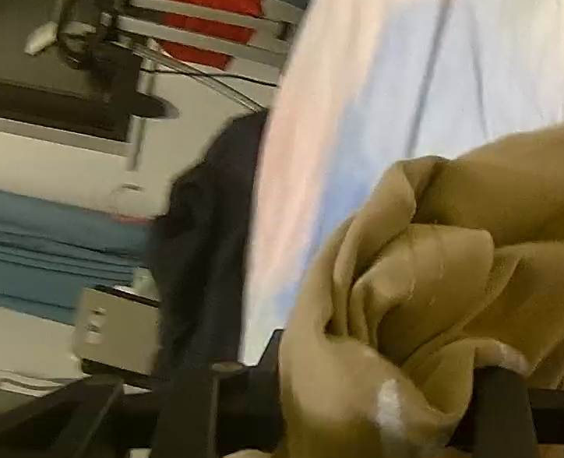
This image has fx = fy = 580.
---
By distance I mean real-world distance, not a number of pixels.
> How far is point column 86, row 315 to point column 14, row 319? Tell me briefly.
Around 79 cm.
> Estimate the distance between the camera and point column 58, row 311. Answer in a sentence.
That's 222 cm.
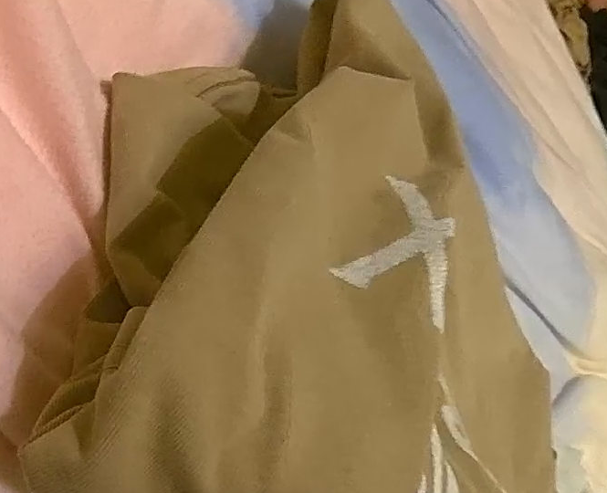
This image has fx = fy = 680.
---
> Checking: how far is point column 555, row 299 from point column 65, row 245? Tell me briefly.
Best guess: 31 cm.
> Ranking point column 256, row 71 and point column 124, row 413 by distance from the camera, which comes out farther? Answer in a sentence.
Point column 256, row 71 is the more distant one.
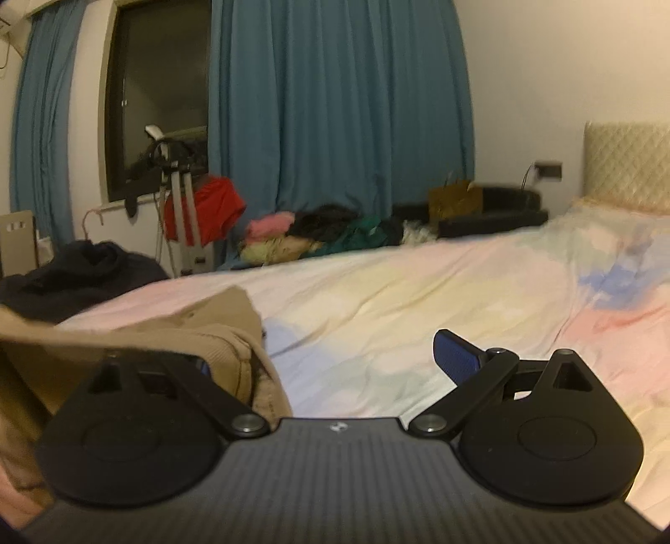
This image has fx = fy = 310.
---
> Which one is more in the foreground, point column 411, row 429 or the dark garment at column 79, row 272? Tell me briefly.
point column 411, row 429
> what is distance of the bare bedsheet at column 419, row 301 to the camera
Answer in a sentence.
It's about 53 cm away.
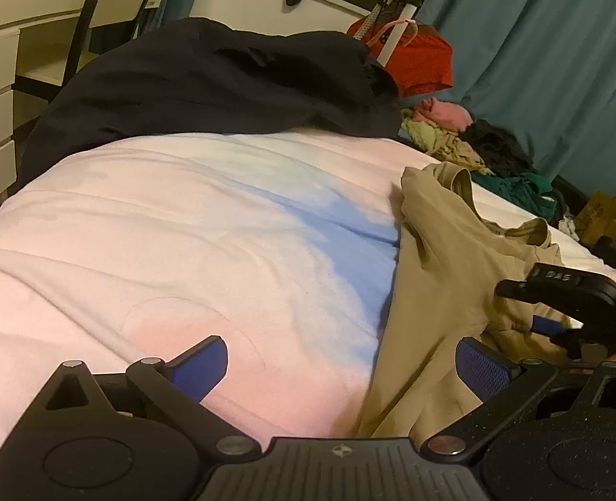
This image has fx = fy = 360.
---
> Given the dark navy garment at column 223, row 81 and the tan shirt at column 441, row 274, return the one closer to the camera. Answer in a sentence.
The nearer one is the tan shirt.
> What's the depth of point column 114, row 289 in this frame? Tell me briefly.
About 20 cm from the camera.
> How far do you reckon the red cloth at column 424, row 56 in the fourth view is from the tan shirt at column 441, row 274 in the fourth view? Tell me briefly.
Estimated: 105 cm.
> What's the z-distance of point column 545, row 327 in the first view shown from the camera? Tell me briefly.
12 cm, roughly.
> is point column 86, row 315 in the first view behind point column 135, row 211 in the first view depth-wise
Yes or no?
no
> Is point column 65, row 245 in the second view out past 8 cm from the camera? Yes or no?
yes
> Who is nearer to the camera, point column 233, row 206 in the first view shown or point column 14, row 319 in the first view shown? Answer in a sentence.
The closer one is point column 233, row 206 in the first view shown.
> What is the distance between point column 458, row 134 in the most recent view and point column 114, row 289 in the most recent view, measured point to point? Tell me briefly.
Looks like 140 cm.
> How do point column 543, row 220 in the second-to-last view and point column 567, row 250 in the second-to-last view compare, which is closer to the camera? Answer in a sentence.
That's point column 567, row 250 in the second-to-last view.
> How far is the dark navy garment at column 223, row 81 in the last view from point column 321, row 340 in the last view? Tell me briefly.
Just about 30 cm.
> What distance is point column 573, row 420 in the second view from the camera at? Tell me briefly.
Depth: 37 cm.
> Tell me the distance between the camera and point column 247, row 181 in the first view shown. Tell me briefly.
Somewhere near 77 cm.
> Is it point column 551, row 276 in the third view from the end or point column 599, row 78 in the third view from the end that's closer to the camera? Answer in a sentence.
Point column 551, row 276 in the third view from the end is closer to the camera.
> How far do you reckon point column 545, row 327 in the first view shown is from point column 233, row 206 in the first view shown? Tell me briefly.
Approximately 65 cm.
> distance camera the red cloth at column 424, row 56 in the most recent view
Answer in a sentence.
The depth is 106 cm.
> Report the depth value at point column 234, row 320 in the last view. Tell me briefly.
Looks like 22 cm.
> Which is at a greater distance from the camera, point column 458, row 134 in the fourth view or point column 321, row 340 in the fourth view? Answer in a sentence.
Point column 458, row 134 in the fourth view, it's more distant.
